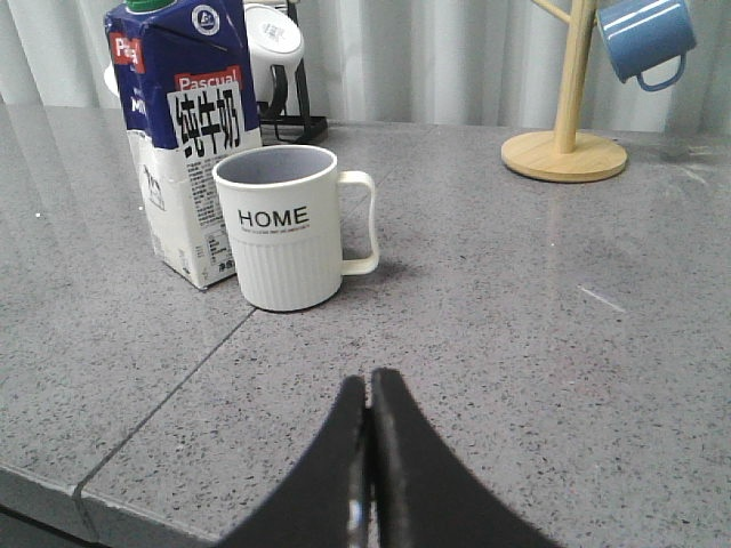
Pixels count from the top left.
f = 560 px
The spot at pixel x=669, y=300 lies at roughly 38 centimetres from the camera.
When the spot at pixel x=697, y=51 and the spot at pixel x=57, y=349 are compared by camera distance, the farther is the spot at pixel x=697, y=51.
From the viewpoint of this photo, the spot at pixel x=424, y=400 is 31 centimetres away.
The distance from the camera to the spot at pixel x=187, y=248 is 41 centimetres.
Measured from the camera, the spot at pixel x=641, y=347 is 34 centimetres away.
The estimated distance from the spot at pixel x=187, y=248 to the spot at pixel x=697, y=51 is 64 centimetres.
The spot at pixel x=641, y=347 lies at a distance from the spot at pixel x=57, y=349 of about 37 centimetres.
